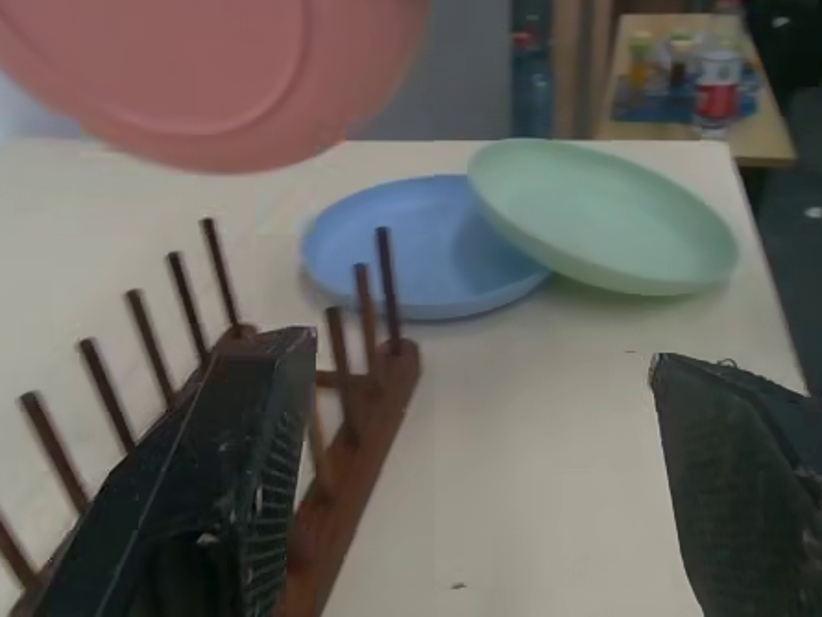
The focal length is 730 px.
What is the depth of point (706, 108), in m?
1.091
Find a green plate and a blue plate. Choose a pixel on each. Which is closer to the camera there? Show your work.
Green plate: pixel (595, 217), depth ≈ 53.0 cm
Blue plate: pixel (457, 268), depth ≈ 48.0 cm
Comparison: 48.0 < 53.0
Closer: blue plate
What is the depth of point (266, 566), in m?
0.073
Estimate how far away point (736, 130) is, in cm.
109.3
